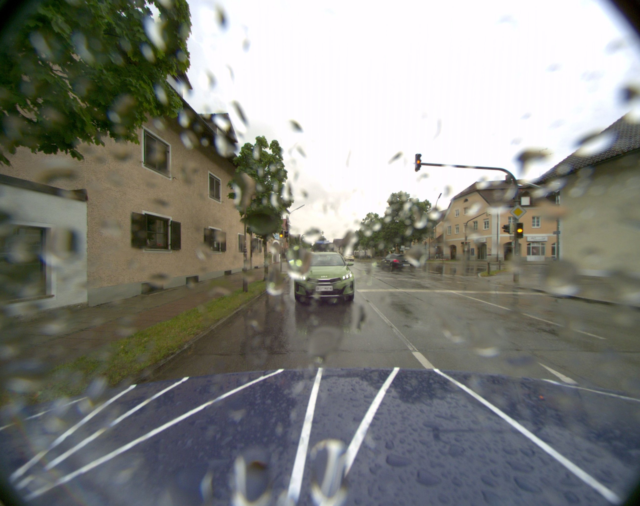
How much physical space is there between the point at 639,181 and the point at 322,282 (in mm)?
16270

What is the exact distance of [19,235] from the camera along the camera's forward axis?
15.5ft

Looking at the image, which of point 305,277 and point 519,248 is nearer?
point 305,277

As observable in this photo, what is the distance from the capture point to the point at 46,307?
16.7 feet

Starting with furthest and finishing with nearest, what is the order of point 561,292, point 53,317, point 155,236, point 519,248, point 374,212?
1. point 374,212
2. point 519,248
3. point 561,292
4. point 155,236
5. point 53,317

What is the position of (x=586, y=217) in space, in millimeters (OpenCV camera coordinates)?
(15135, -2193, 12845)

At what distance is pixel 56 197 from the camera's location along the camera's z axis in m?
5.22

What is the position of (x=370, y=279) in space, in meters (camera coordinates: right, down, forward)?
(2.82, 1.38, 12.85)

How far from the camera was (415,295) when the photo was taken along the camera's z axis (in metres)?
8.26

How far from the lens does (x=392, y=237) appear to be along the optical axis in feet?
150

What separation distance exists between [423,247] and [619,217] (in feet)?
142

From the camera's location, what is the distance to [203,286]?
10.7 m

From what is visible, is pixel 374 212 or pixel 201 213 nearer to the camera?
pixel 201 213

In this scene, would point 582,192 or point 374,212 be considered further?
point 374,212

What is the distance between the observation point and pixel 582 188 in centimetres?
1299

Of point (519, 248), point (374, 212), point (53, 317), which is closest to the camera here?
point (53, 317)

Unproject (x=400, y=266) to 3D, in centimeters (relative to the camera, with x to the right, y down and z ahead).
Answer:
(548, 78, 1553)

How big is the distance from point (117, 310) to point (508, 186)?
48.1m

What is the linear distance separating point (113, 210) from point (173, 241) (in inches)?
101

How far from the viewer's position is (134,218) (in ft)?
23.5

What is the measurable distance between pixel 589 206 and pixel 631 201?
1808 mm

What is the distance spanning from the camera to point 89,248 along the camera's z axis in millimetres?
5967

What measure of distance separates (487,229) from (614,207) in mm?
25249
